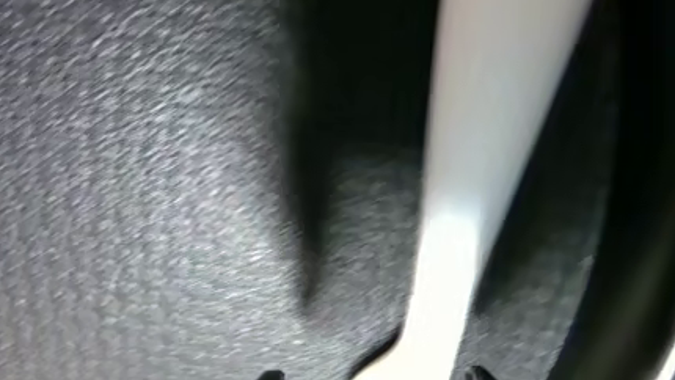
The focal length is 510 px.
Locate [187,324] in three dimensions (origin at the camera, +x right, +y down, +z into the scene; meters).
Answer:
(-0.032, 0.029, 0.109)

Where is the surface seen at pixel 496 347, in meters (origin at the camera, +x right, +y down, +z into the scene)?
(0.034, 0.034, 0.104)

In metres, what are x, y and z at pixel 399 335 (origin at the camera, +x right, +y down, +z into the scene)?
(0.013, 0.031, 0.105)

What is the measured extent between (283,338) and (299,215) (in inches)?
1.17

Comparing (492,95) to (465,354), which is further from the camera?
(465,354)

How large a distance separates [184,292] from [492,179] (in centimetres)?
6.5

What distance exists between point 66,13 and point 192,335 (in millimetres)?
65

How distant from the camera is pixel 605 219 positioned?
0.296 feet

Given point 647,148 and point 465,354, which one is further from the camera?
point 465,354

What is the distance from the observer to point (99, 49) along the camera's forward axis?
87 mm

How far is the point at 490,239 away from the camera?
92mm

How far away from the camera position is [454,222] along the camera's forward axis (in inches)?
3.56

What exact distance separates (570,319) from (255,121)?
7.3cm

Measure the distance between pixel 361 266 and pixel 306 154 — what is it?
2.5cm

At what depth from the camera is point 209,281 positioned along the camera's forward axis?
0.340ft

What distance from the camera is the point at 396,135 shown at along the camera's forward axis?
88 mm

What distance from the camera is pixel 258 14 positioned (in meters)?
0.083

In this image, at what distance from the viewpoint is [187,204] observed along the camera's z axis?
97 millimetres

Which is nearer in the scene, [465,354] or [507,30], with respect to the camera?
[507,30]

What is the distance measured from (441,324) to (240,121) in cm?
5.5

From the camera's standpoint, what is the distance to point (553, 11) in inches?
2.98
